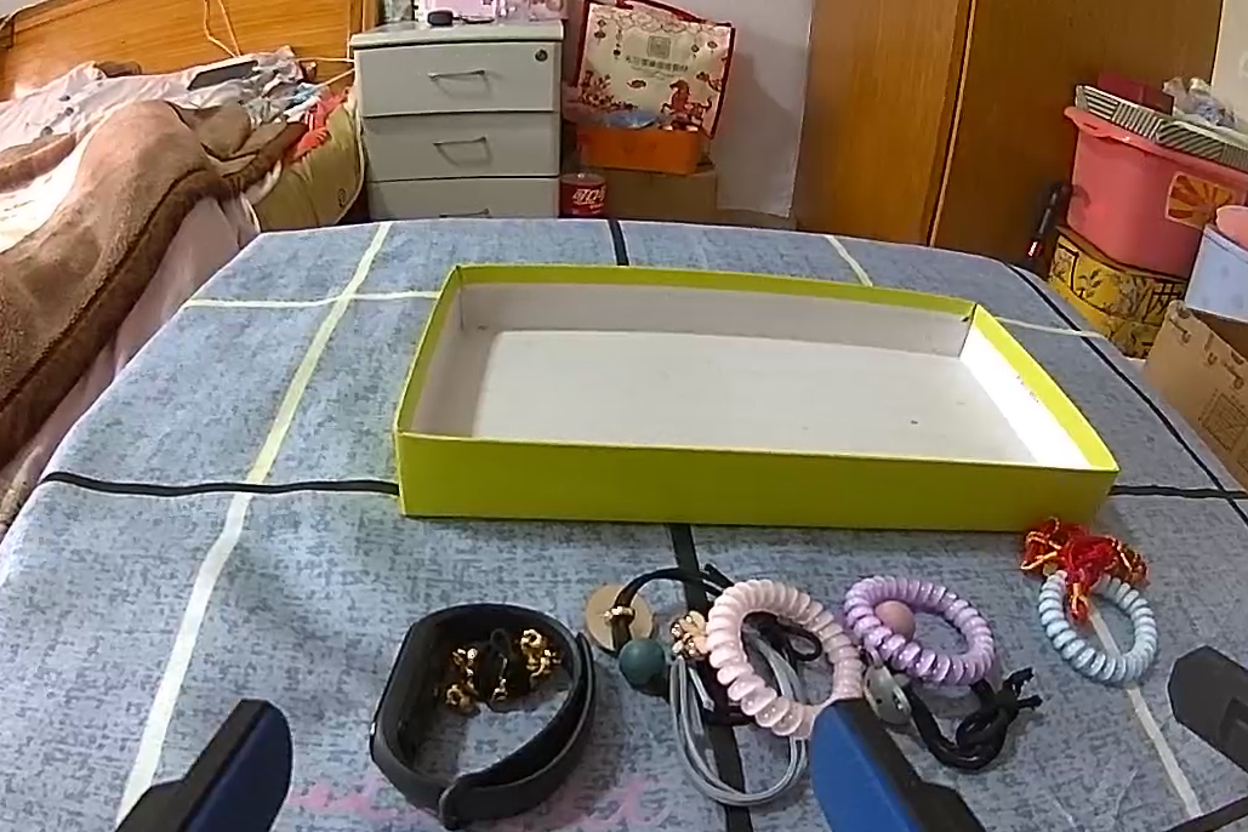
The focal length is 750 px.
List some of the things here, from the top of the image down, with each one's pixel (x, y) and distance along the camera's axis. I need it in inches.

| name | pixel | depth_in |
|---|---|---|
| white drawer cabinet | [459, 120] | 49.5 |
| cardboard box | [631, 195] | 62.4 |
| cardboard box | [1129, 306] | 33.7 |
| yellow-green box | [530, 392] | 12.3 |
| blue spiral hair tie | [1069, 640] | 7.9 |
| purple spiral hair tie | [904, 655] | 7.4 |
| pink spiral hair tie | [729, 662] | 7.1 |
| black elastic hair tie | [980, 738] | 6.9 |
| black wristband | [518, 784] | 6.4 |

